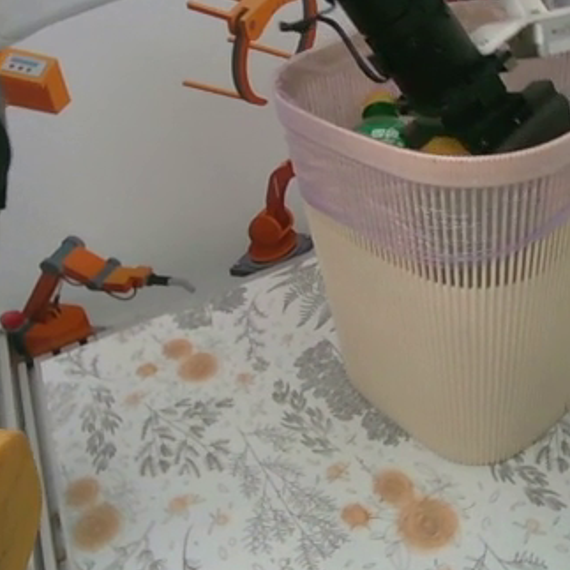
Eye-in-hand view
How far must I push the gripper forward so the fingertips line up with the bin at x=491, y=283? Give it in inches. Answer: 12.3
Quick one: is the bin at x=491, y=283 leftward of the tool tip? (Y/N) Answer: N.
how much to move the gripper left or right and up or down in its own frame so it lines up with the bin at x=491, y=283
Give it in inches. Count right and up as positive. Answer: [4.0, -6.6]
